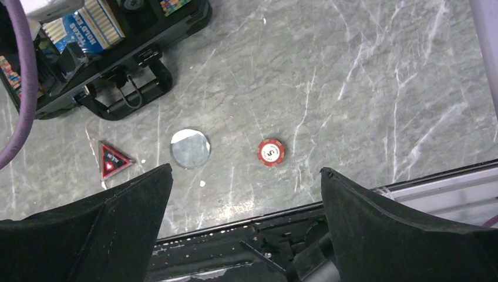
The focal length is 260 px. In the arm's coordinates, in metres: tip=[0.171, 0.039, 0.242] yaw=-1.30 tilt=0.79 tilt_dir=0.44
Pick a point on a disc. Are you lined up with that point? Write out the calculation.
Disc: at (270, 148)
Going straight down, the gripper lands at: (277, 137)
Gap right in the image ≈ -0.008 m
Gap up in the image ≈ -0.014 m
Image right, in the arm's axes = (cos(yaw), sin(yaw)) = (cos(-1.30), sin(-1.30)) = (0.267, -0.964)
Image up, in the arm's axes = (-sin(yaw), cos(yaw)) = (0.964, 0.267)
Move = gap right × image right + gap up × image up = -0.008 × (0.267, -0.964) + (-0.014) × (0.964, 0.267) = (-0.016, 0.004) m
Goal = tip + move = (0.171, 0.039) + (-0.016, 0.004) = (0.155, 0.043) m
Distance to move = √((-0.016)² + 0.004²) = 0.016 m
Lined up (within 0.02 m)? 0.016 < 0.02, so yes
